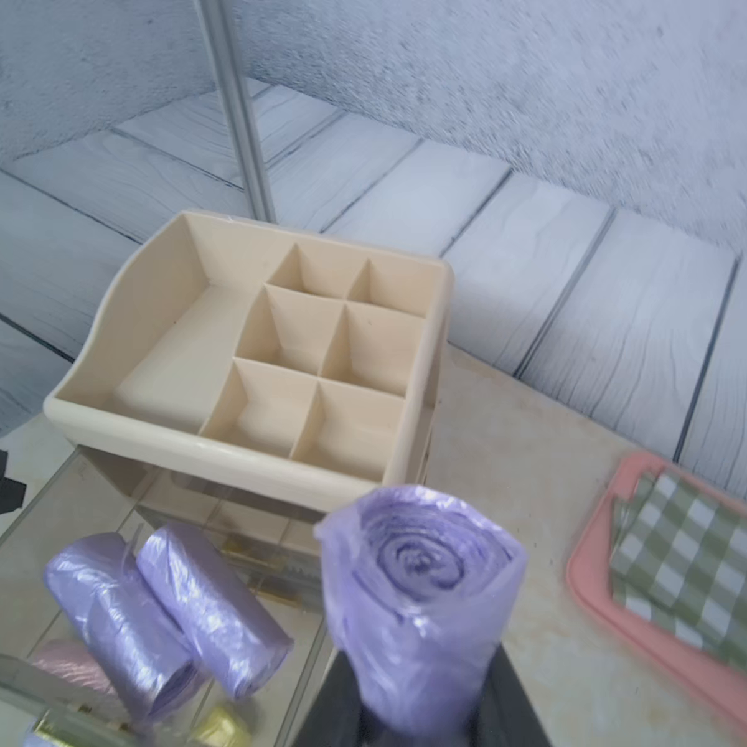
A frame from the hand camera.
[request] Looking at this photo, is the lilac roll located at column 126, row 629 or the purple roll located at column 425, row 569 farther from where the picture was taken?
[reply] the lilac roll
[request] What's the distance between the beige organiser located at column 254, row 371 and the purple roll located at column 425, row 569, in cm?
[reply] 19.5 cm
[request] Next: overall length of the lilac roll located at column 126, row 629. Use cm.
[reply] 10.6 cm
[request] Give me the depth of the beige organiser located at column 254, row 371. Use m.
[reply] 0.249 m
